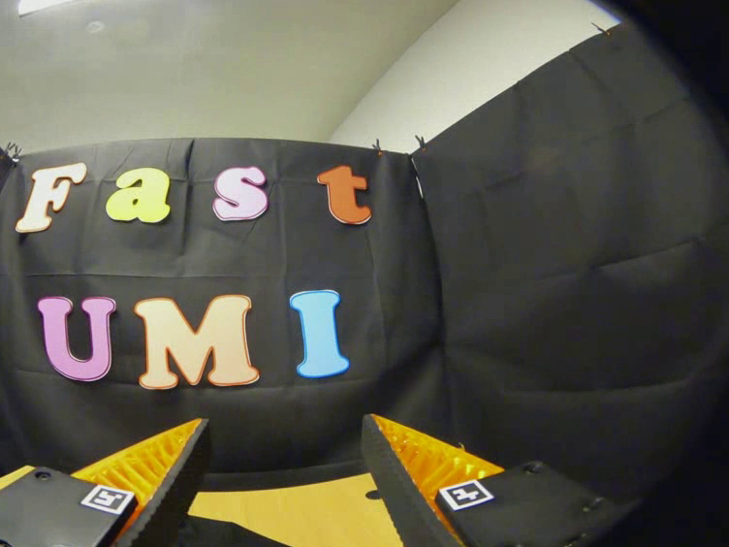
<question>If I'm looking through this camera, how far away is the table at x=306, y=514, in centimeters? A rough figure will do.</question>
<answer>50 centimeters.</answer>
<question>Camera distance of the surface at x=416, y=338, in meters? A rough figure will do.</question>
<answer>1.05 meters.</answer>
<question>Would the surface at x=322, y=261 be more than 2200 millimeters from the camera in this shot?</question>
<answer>No.</answer>
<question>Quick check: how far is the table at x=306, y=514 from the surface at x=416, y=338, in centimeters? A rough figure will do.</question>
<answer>70 centimeters.</answer>
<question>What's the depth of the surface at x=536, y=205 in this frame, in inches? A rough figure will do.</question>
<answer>33 inches.</answer>
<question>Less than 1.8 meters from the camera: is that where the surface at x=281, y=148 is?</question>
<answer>Yes.</answer>
